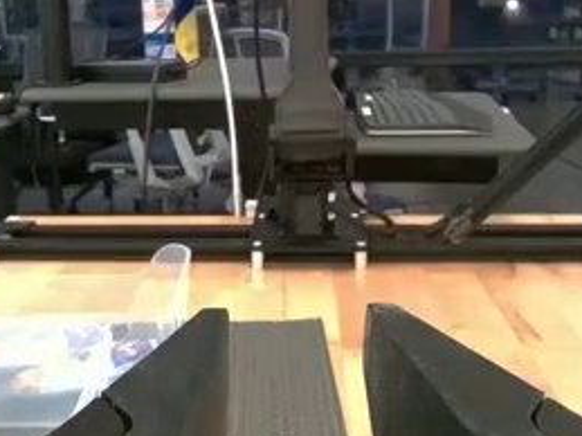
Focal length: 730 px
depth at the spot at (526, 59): 368.9 cm
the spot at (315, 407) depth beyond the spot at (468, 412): 42.3 cm
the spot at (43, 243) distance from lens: 80.3 cm
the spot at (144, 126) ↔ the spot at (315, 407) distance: 71.9 cm
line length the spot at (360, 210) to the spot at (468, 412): 76.8 cm
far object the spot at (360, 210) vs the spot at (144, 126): The spot at (144, 126)
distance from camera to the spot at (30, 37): 333.2 cm
